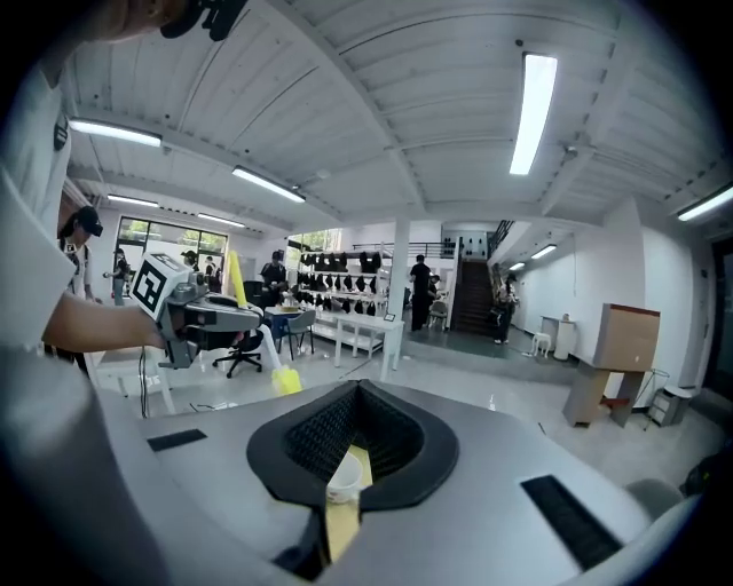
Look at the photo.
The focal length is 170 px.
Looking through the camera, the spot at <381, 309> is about 10.7 feet away.
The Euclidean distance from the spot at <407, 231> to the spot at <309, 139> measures 7.3 feet.
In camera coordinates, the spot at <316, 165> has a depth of 7.0 feet.
